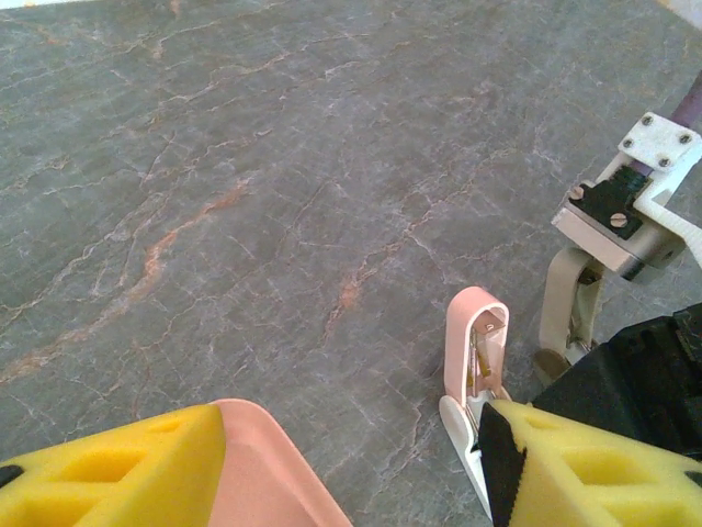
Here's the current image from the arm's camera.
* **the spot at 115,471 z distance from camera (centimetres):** 7.3
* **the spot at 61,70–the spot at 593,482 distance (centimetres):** 39.5
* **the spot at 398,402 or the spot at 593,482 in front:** spot at 593,482
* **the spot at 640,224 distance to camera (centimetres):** 15.8
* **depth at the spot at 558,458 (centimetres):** 6.6
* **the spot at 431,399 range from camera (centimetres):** 22.6
